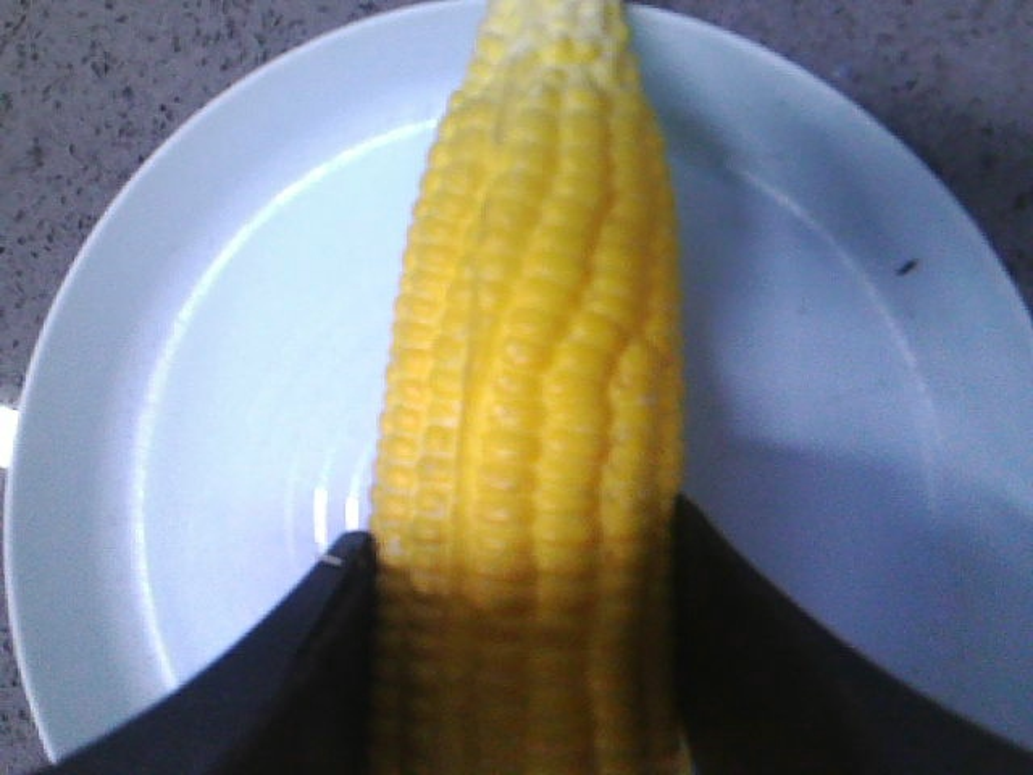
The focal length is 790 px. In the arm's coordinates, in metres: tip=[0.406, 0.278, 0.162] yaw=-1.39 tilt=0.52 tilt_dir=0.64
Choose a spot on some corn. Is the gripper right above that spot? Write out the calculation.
Corn: pixel (528, 456)
Going straight down, the gripper lands at: (531, 587)
Offset right in the picture ≈ 0.004 m
Offset up in the picture ≈ 0.019 m
Picture right, in the arm's axes = (cos(yaw), sin(yaw)) = (cos(-1.39), sin(-1.39)) = (0.180, -0.984)
Picture up, in the arm's axes = (-sin(yaw), cos(yaw)) = (0.984, 0.180)
Move = offset right * picture right + offset up * picture up = 0.004 * (0.180, -0.984) + 0.019 * (0.984, 0.180) = (0.019, -0.001) m
Target = tip + move = (0.406, 0.278) + (0.019, -0.001) = (0.425, 0.277) m
Distance to move = sqrt(0.019^2 + (-0.001)^2) = 0.019 m
Lined up (within 0.02 m)? 0.019 < 0.02, so yes
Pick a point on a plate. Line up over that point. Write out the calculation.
Plate: pixel (202, 399)
Going straight down, the gripper lands at: (531, 587)
Offset right in the picture ≈ -0.074 m
Offset up in the picture ≈ 0.032 m
Picture right, in the arm's axes = (cos(yaw), sin(yaw)) = (cos(-1.39), sin(-1.39)) = (0.180, -0.984)
Picture up, in the arm's axes = (-sin(yaw), cos(yaw)) = (0.984, 0.180)
Move = offset right * picture right + offset up * picture up = -0.074 * (0.180, -0.984) + 0.032 * (0.984, 0.180) = (0.018, 0.079) m
Target = tip + move = (0.406, 0.278) + (0.018, 0.079) = (0.424, 0.357) m
Distance to move = sqrt(0.018^2 + 0.079^2) = 0.081 m
Lined up to begin with (within 0.02 m)? 0.081 >= 0.02, so no
